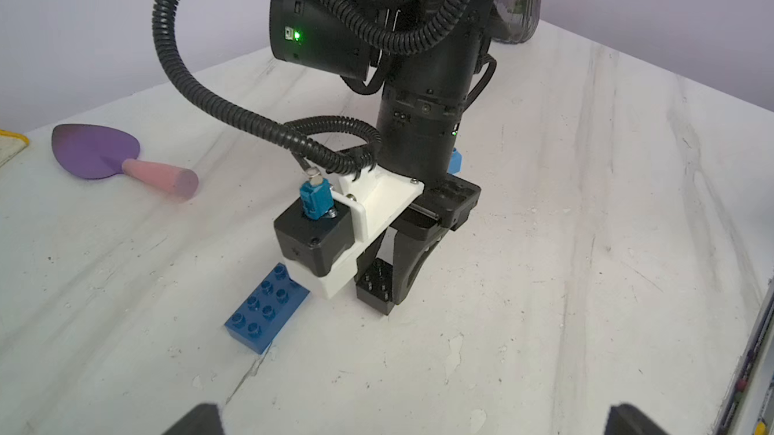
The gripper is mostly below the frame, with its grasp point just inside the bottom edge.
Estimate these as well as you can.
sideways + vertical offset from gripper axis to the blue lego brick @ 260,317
left 5.1 inches / down 5.0 inches

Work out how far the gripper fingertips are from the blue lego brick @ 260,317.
~10.0 inches

